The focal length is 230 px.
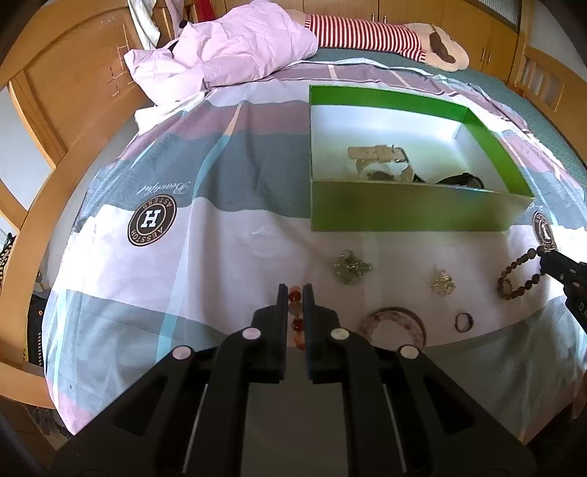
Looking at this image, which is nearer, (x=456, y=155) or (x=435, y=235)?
(x=435, y=235)

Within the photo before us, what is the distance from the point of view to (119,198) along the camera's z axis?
0.830 feet

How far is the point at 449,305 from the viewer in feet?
0.56

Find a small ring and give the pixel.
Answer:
(464, 322)

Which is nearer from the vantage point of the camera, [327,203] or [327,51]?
[327,203]

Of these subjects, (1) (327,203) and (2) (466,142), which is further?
(2) (466,142)

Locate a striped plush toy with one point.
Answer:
(385, 35)

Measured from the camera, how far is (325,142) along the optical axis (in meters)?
0.30

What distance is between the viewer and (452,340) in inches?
5.98

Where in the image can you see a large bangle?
(394, 324)

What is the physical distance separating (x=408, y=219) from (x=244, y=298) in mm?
170

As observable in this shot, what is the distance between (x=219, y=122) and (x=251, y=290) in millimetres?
317

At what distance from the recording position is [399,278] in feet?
0.63

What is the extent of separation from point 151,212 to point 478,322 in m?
0.40

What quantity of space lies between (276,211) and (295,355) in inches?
5.72

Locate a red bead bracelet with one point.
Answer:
[296,315]

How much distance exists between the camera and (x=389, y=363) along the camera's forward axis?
0.06 meters

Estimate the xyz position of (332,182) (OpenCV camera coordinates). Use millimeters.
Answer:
(29, -39, 164)

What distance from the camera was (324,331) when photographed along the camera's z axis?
7.7 centimetres

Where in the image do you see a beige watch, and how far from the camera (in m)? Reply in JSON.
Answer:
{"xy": [378, 157], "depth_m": 0.199}

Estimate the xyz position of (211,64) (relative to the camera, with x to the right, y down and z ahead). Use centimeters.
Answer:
(-18.3, -37.7, 37.5)

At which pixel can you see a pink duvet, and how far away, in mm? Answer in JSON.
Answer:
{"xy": [228, 48], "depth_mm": 408}

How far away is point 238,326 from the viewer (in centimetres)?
17.7
